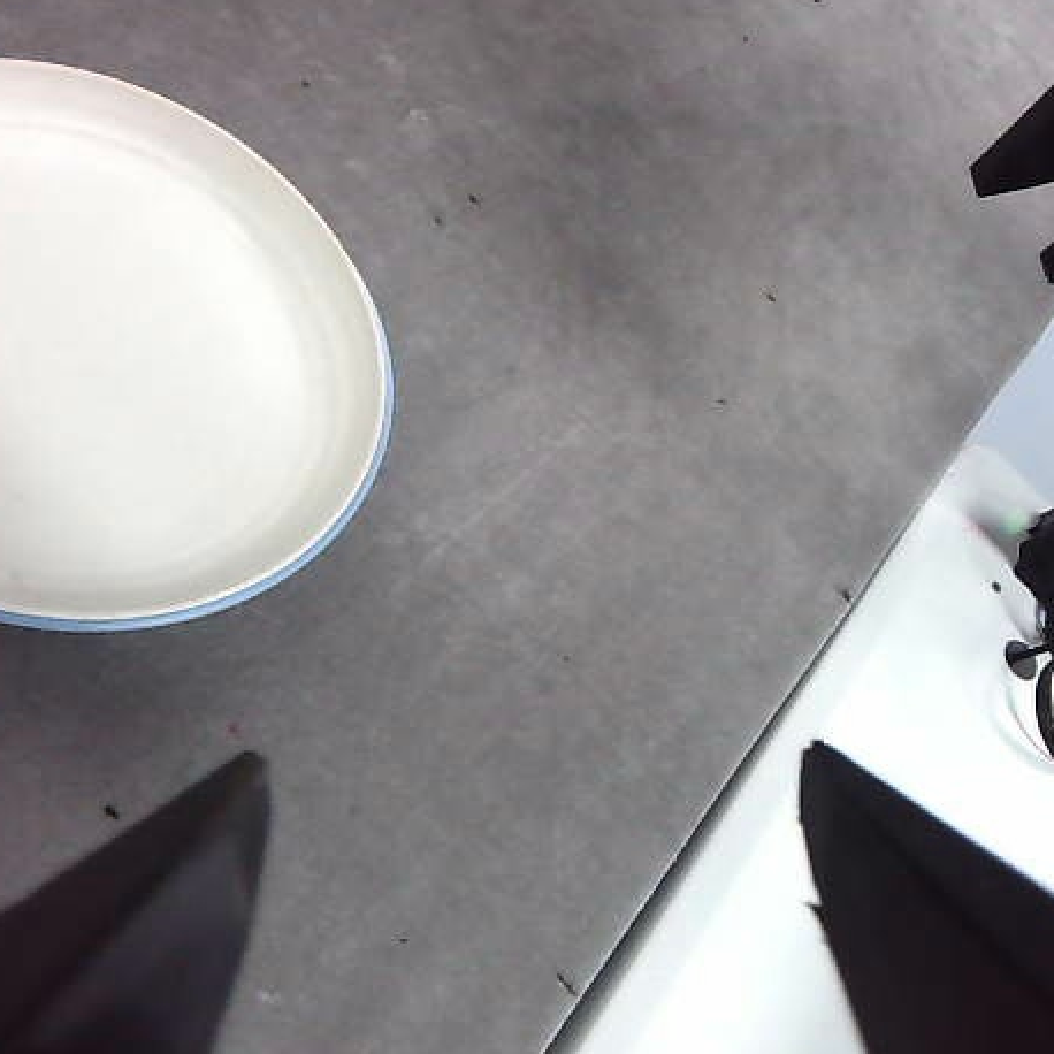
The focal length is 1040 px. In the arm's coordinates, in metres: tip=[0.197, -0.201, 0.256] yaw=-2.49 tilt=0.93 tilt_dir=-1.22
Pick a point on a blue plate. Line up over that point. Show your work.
Blue plate: pixel (132, 620)
Where the gripper would land: (252, 985)
Gap right in the image ≈ -0.053 m
Gap up in the image ≈ 0.092 m
Image right, in the arm's axes = (cos(yaw), sin(yaw)) = (cos(-2.49), sin(-2.49)) = (-0.795, -0.606)
Image up, in the arm's axes = (-sin(yaw), cos(yaw)) = (0.606, -0.795)
Move = gap right × image right + gap up × image up = -0.053 × (-0.795, -0.606) + 0.092 × (0.606, -0.795) = (0.098, -0.041) m
New position = tip + move = (0.197, -0.201) + (0.098, -0.041) = (0.295, -0.242) m
Length of the move = √(0.098² + (-0.041)²) = 0.106 m
Lined up to begin with (within 0.02 m)? 0.106 ≥ 0.02, so no
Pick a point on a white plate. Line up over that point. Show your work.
White plate: pixel (49, 344)
Where the gripper would land: (252, 985)
Gap right in the image ≈ -0.095 m
Gap up in the image ≈ 0.190 m
Image right, in the arm's axes = (cos(yaw), sin(yaw)) = (cos(-2.49), sin(-2.49)) = (-0.795, -0.606)
Image up, in the arm's axes = (-sin(yaw), cos(yaw)) = (0.606, -0.795)
Move = gap right × image right + gap up × image up = -0.095 × (-0.795, -0.606) + 0.190 × (0.606, -0.795) = (0.191, -0.093) m
New position = tip + move = (0.197, -0.201) + (0.191, -0.093) = (0.388, -0.294) m
Length of the move = √(0.191² + (-0.093)²) = 0.212 m
Lined up to begin with (within 0.02 m)? 0.212 ≥ 0.02, so no
